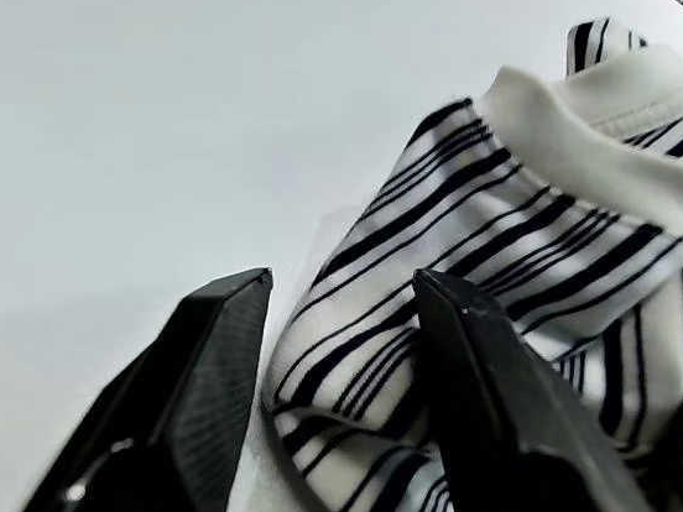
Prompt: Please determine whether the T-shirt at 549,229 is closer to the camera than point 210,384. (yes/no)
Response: no

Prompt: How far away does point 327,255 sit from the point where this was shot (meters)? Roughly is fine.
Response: 0.12 meters

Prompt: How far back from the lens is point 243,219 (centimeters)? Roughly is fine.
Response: 12 centimeters

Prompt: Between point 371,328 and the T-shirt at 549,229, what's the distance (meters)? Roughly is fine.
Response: 0.05 meters

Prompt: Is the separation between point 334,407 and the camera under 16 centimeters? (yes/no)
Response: yes

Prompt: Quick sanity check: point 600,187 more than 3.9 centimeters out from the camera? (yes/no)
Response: yes

